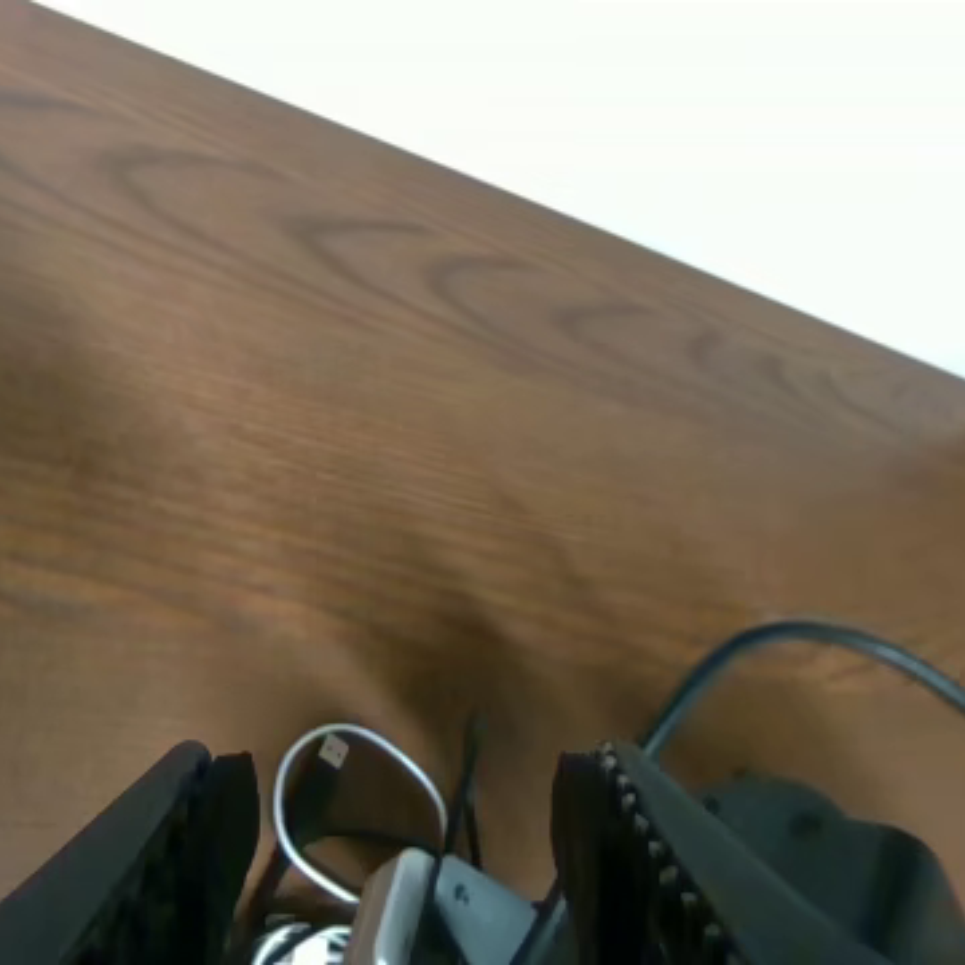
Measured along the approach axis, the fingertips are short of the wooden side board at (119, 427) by 30.9 cm.
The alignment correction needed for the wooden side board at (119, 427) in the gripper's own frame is 13.7 cm to the left and 8.5 cm down.
